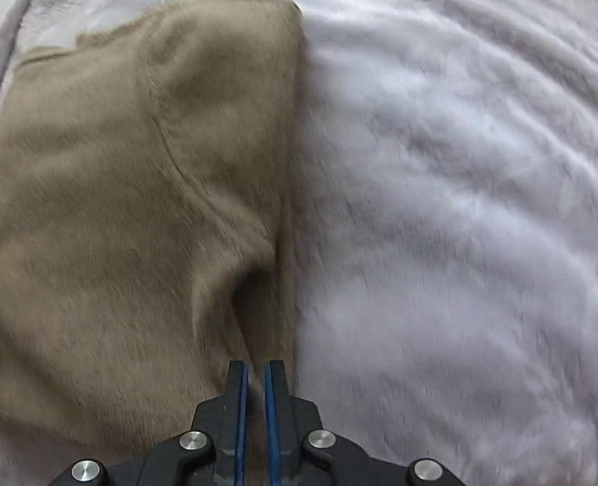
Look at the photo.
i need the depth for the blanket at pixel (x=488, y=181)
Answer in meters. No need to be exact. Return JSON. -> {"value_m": 0.16}
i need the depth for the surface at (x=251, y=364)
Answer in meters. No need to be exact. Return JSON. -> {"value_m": 0.14}
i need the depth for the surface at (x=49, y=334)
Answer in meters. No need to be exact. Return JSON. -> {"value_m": 0.13}
